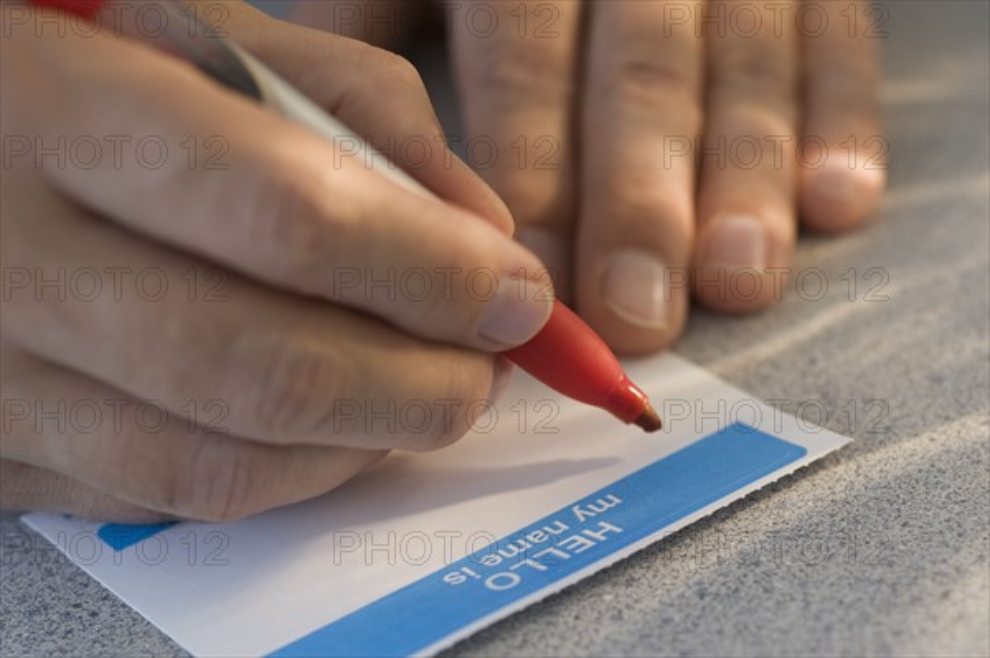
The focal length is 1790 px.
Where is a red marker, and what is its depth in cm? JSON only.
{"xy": [583, 368], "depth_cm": 28.0}
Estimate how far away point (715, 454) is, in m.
0.289
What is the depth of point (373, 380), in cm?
26.1
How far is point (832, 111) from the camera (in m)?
0.393
